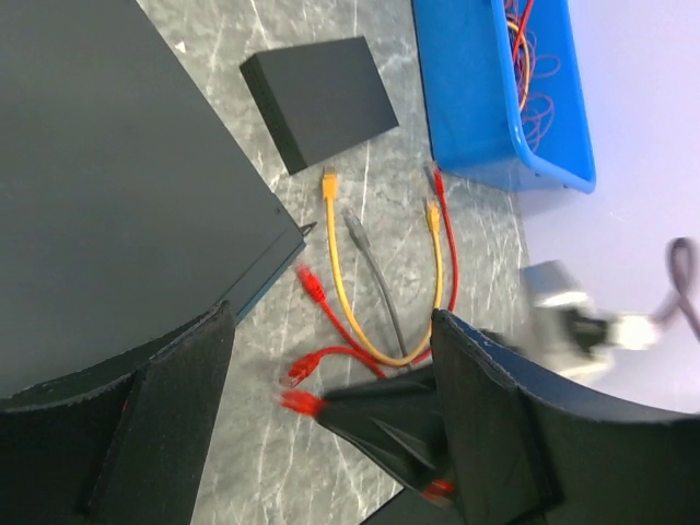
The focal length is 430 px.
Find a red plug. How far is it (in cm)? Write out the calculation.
Location: (312, 284)
Edge pixels: (300, 265), (322, 302)
Span in pixels = √((322 - 300)² + (302 - 265)²) = 43 px
Actual span ≈ 3.7 cm
Distance = focal length · actual span / span in pixels = 430 · 3.7 / 43 = 37.0 cm
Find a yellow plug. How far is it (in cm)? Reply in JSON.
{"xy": [329, 174], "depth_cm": 40.3}
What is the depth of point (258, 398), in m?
0.325
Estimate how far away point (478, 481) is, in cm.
9.5
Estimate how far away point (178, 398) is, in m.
0.102
